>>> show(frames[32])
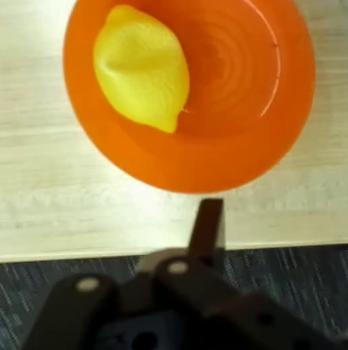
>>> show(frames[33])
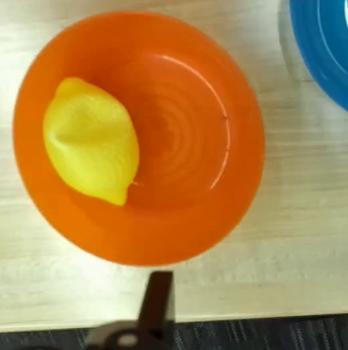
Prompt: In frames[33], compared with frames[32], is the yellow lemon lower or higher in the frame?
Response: lower

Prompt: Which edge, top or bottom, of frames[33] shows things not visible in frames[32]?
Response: top

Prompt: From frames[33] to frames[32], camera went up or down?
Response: down

